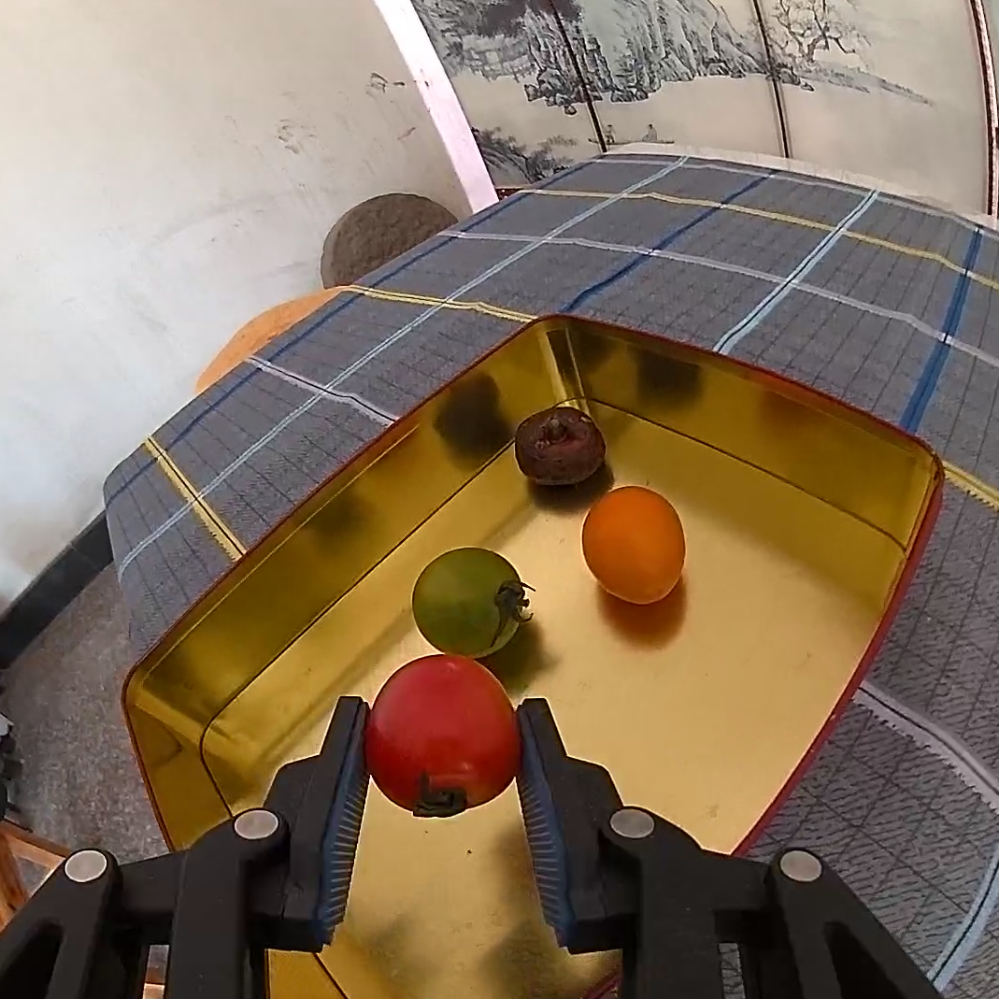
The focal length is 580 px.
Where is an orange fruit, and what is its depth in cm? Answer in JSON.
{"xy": [633, 543], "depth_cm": 16.8}
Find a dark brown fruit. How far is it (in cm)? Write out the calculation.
Location: (561, 445)
Endpoints: (517, 463), (601, 433)
Size in the image = √((601 − 517)² + (463 − 433)²) = 89 px
Physical size ≈ 3.6 cm
Distance from the camera = focal length × physical size ÷ size in the image = 580 × 3.6 ÷ 89 = 23.5 cm
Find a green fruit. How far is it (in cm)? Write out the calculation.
Location: (467, 602)
Endpoints: (429, 643), (510, 562)
Size in the image = √((510 − 429)² + (643 − 562)²) = 115 px
Physical size ≈ 3.6 cm
Distance from the camera = focal length × physical size ÷ size in the image = 580 × 3.6 ÷ 115 = 18.2 cm
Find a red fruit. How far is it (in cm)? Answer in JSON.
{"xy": [444, 733], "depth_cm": 10.3}
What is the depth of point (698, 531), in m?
0.19
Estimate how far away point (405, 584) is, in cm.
23.0
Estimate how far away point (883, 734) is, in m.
0.13
